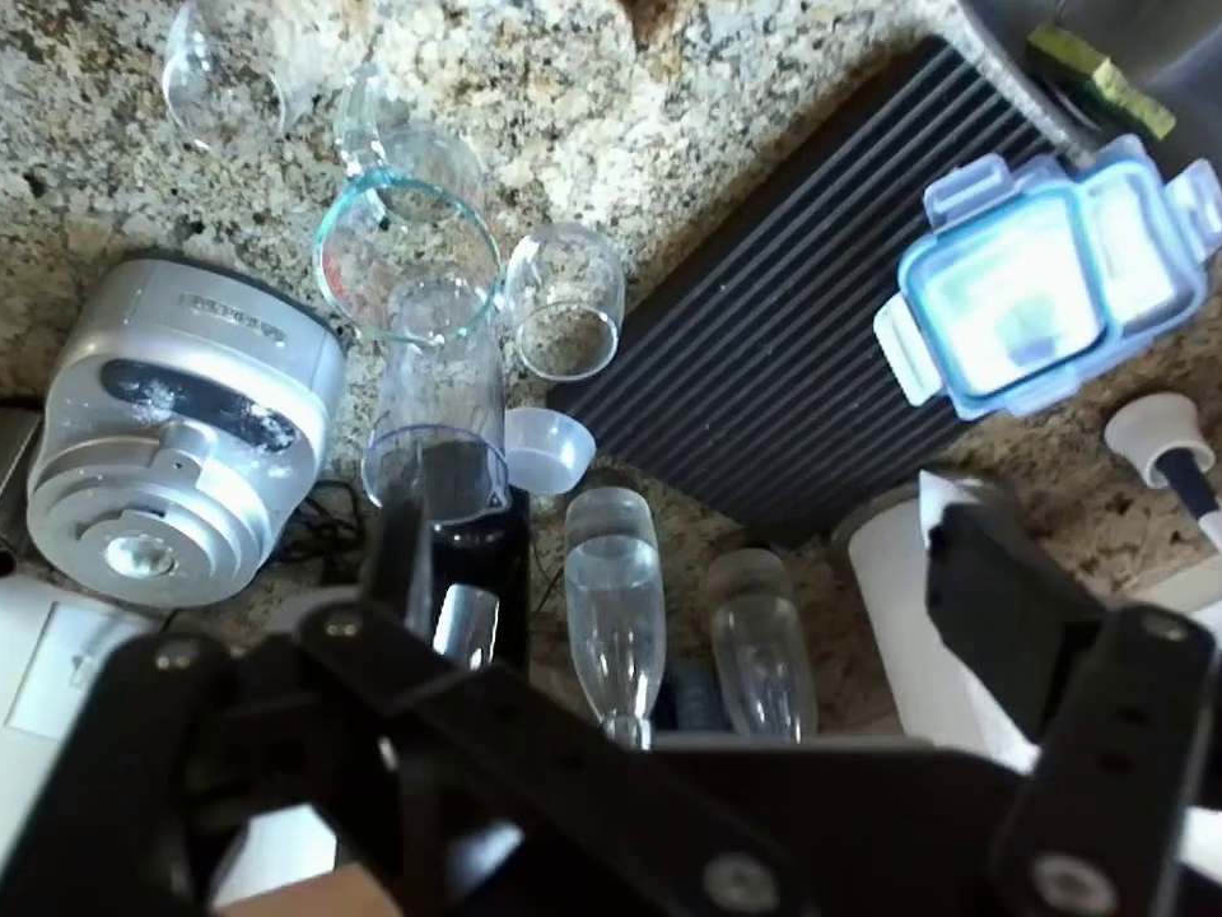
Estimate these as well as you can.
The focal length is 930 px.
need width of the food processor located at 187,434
19.6 cm
